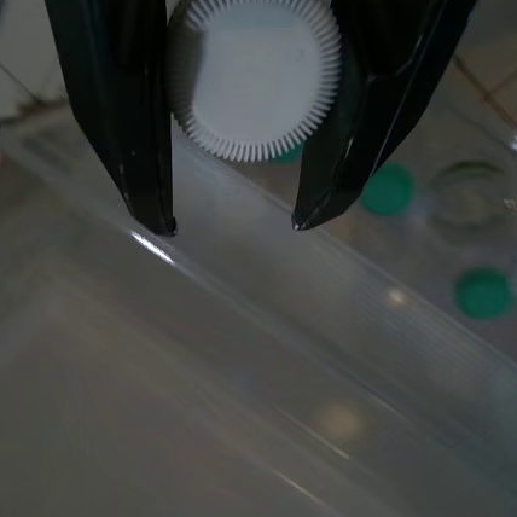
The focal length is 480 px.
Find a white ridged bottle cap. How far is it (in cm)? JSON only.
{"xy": [251, 68], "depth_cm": 7.5}
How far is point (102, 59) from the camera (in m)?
0.066
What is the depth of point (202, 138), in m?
0.083
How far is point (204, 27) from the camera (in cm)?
7.2
